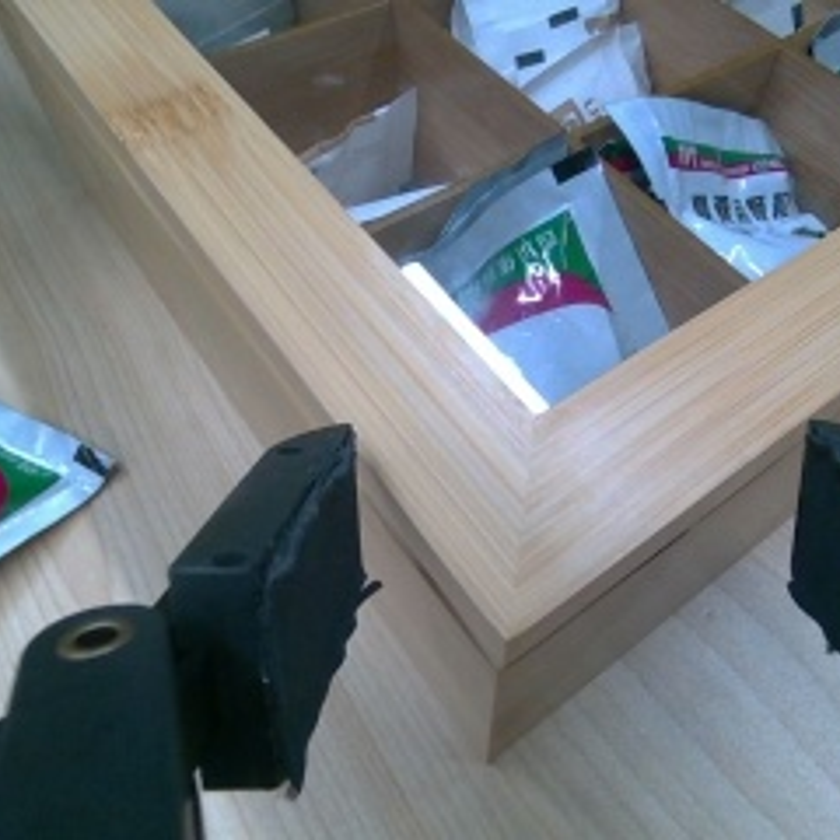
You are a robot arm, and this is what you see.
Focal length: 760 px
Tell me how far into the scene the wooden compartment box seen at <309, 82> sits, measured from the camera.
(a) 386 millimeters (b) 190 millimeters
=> (b) 190 millimeters
